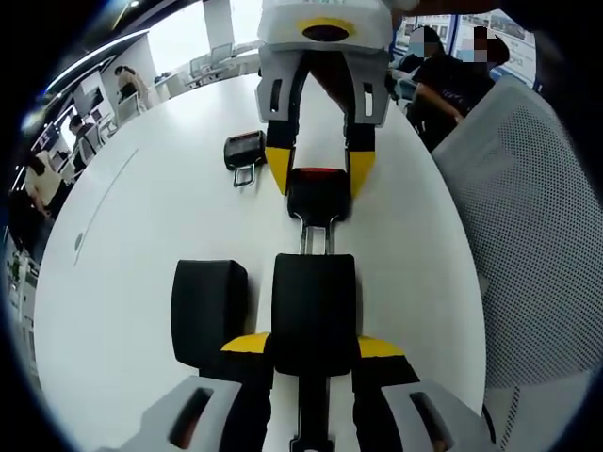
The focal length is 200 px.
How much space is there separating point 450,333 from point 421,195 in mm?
144

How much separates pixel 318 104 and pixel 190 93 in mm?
533

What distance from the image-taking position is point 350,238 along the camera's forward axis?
166 millimetres

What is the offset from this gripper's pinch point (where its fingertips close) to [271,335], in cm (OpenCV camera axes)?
(-2.5, -0.4, -1.1)

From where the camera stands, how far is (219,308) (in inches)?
4.38

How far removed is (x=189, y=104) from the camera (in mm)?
376

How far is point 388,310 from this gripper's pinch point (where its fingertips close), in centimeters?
6.0

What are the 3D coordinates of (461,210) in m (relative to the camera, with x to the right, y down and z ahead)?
(0.186, -0.037, 0.194)

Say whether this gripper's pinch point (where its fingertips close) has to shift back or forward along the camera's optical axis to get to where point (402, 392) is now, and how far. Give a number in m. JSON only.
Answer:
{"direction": "back", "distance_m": 0.066}

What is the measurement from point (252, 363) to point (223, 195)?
0.169 metres

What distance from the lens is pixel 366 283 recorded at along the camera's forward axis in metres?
0.147

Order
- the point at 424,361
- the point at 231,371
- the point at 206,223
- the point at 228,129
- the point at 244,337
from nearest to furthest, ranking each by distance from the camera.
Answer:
the point at 231,371 < the point at 244,337 < the point at 424,361 < the point at 206,223 < the point at 228,129

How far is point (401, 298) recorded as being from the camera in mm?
141

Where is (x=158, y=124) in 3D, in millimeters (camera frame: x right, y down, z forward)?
(-382, -293, 333)

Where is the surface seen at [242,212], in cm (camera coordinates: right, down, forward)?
(-6.4, -2.7, 18.0)

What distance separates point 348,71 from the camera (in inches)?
4.43

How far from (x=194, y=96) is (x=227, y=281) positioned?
0.645 m

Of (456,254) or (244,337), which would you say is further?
(456,254)

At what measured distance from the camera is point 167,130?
30.0cm

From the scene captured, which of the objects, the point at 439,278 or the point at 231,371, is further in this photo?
the point at 439,278

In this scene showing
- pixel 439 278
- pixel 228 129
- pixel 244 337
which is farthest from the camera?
pixel 228 129

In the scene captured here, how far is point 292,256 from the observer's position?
4.84 inches

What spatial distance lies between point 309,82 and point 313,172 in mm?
392

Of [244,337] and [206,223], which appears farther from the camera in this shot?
[206,223]

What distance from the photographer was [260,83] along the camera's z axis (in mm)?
122

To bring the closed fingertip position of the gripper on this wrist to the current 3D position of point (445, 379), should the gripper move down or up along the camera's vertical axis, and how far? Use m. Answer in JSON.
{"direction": "down", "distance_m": 0.054}

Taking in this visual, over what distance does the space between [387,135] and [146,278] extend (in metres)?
0.350
